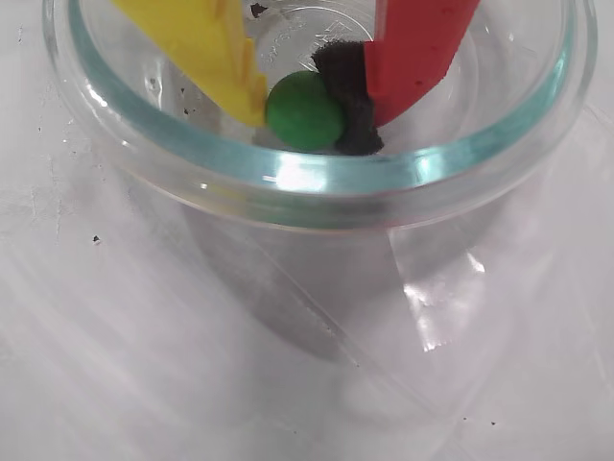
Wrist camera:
Can you tell how far the spot at pixel (541, 262) is from the camera?
A: 11.0 cm B: 19.6 cm C: 61.6 cm D: 34.7 cm
A
Estimate how far from the lens the spot at pixel (511, 201) is.
A: 11.3 cm B: 5.6 cm
A
For this image, determine the depth of the spot at pixel (523, 257).
A: 22.0 cm B: 11.1 cm C: 5.6 cm
B
What is the distance between the camera and the spot at pixel (541, 258)?
A: 6.5 cm B: 11.0 cm
B
dist the spot at pixel (541, 262) to the spot at pixel (523, 257)?
0.8 cm.
